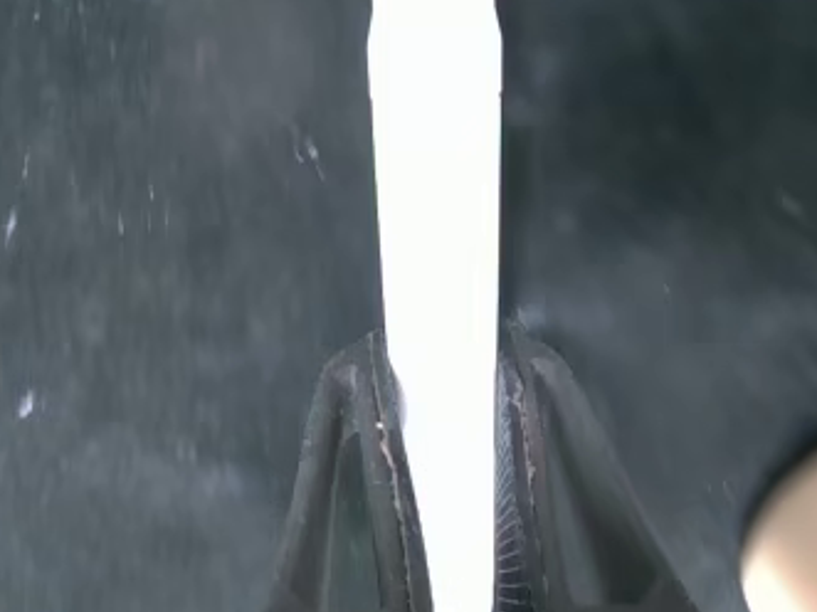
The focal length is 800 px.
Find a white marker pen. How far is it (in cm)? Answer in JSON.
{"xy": [433, 243], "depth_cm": 9.9}
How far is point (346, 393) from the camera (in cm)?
10.4
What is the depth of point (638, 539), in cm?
8.5
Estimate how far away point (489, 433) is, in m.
0.11
